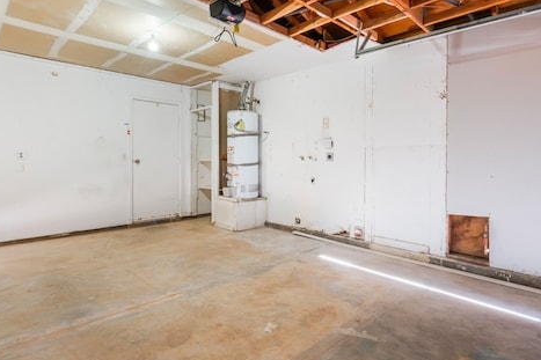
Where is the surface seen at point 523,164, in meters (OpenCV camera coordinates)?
(2.45, -0.14, 2.69)

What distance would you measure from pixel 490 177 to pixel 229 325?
284 cm

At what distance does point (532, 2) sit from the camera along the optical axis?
8.47ft

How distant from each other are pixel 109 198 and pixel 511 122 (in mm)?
5798

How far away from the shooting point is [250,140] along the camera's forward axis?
5403mm

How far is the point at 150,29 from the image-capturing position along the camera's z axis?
3426mm

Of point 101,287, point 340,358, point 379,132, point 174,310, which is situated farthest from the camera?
point 379,132

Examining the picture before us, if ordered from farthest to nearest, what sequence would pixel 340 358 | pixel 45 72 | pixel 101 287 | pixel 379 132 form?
pixel 45 72 > pixel 379 132 > pixel 101 287 > pixel 340 358

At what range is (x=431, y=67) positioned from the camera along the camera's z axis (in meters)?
3.28

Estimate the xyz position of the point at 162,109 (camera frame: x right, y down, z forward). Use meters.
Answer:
(-2.00, -1.35, 5.94)

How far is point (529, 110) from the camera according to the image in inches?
103

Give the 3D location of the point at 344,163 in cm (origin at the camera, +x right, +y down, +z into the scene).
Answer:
(109, -24, 430)

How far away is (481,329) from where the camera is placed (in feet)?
6.73

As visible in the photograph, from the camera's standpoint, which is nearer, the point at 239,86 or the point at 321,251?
the point at 321,251

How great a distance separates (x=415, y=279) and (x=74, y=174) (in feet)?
16.7

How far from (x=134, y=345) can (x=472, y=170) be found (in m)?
3.36

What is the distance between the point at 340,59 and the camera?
4.17m

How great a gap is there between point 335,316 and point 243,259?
5.21ft

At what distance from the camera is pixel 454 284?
2806 mm

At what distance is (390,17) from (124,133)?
182 inches

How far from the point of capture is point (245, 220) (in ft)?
17.3

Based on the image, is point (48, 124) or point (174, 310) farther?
point (48, 124)

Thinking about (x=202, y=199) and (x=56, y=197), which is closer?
(x=56, y=197)
